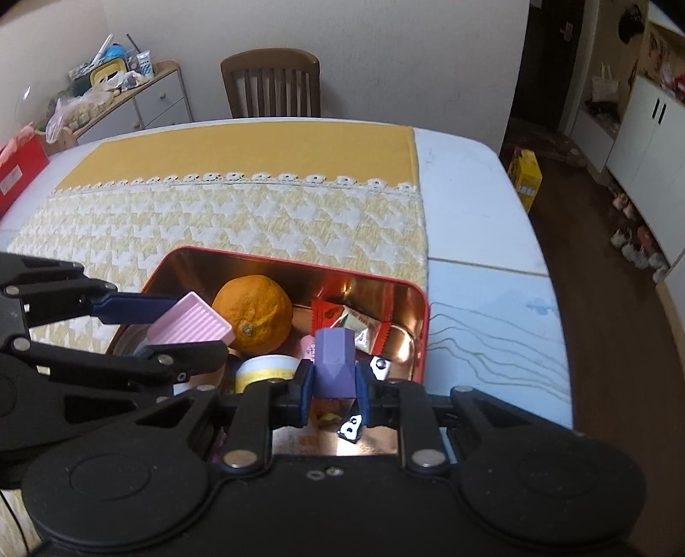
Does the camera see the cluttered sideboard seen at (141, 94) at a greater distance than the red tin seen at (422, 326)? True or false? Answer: True
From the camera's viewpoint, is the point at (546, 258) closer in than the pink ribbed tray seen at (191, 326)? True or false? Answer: False
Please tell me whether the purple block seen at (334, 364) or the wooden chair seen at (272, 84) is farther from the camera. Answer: The wooden chair
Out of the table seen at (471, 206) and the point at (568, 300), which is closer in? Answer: The table seen at (471, 206)
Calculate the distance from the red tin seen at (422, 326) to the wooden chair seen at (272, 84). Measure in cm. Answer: 114.7 centimeters
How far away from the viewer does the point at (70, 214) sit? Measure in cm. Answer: 36.6 centimeters
